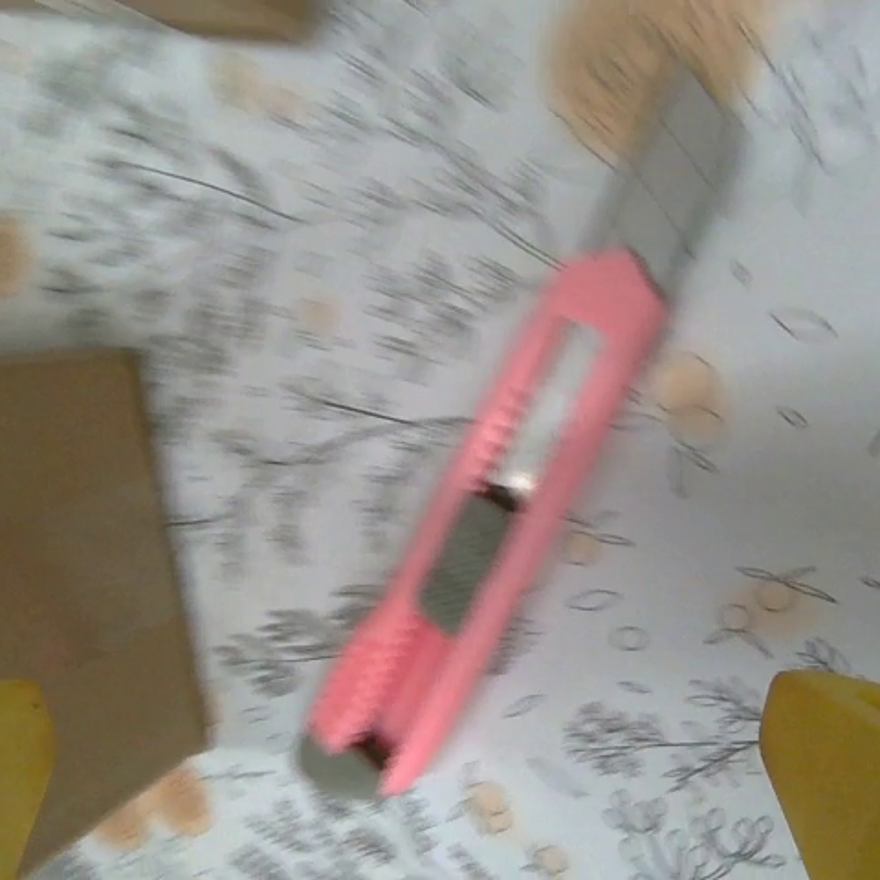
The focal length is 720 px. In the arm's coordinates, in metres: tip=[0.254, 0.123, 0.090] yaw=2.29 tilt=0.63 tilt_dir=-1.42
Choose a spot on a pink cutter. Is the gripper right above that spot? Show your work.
Pink cutter: pixel (404, 677)
Where the gripper would land: (588, 560)
Error right in the image ≈ -0.043 m
Error up in the image ≈ -0.034 m
Image right, in the arm's axes = (cos(yaw), sin(yaw)) = (cos(2.29), sin(2.29)) = (-0.659, 0.752)
Image up, in the arm's axes = (-sin(yaw), cos(yaw)) = (-0.752, -0.659)
Move = error right × image right + error up × image up = -0.043 × (-0.659, 0.752) + (-0.034) × (-0.752, -0.659) = (0.054, -0.010) m
Target = tip + move = (0.254, 0.123) + (0.054, -0.010) = (0.308, 0.113) m
Length of the move = √(0.054² + (-0.010)²) = 0.055 m
Lined up (within 0.02 m)? 0.055 ≥ 0.02, so no
